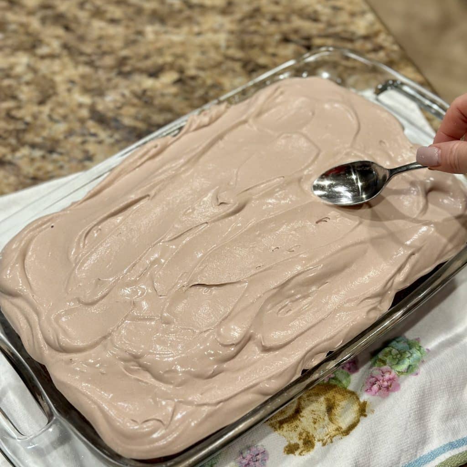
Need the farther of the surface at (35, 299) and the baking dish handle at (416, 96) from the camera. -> The baking dish handle at (416, 96).
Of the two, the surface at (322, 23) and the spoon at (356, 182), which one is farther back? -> The surface at (322, 23).
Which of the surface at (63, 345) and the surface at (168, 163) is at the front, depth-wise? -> The surface at (63, 345).
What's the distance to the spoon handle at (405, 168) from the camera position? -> About 633 mm.
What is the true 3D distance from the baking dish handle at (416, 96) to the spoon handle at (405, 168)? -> About 158 mm.
